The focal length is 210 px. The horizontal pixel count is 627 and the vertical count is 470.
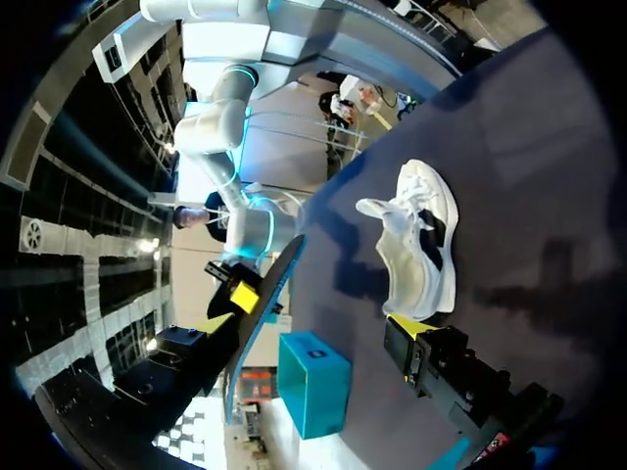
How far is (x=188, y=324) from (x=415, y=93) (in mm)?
2990

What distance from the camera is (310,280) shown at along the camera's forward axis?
3.024ft

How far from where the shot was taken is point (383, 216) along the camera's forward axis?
25.5 centimetres

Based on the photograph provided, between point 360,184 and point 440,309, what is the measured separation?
17.36 inches

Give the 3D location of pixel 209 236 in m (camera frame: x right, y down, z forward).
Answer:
(-1.160, -0.038, 2.149)

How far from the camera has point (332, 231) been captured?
763 mm

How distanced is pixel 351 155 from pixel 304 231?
1.59 meters

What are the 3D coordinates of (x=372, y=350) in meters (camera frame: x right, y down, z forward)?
(0.155, 0.279, 0.455)

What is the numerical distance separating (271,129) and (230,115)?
2.18 meters

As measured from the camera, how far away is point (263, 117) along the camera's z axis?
2.29m

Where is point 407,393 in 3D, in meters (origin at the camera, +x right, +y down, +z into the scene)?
(0.200, 0.322, 0.312)

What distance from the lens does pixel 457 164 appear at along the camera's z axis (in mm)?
287

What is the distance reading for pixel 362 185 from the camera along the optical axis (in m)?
0.59

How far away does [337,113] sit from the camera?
2.20 m

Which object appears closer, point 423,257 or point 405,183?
point 423,257

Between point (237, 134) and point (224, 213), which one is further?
point (224, 213)

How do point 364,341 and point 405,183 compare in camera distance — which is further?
point 364,341

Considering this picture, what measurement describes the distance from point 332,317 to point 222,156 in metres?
0.63

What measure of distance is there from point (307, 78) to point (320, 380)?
3208mm

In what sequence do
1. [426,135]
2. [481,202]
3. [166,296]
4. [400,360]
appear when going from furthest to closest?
[166,296], [426,135], [481,202], [400,360]

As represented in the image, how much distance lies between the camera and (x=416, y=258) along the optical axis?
26.3 cm

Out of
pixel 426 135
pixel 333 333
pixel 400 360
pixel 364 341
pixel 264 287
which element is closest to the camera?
pixel 400 360

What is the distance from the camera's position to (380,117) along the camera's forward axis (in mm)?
1718
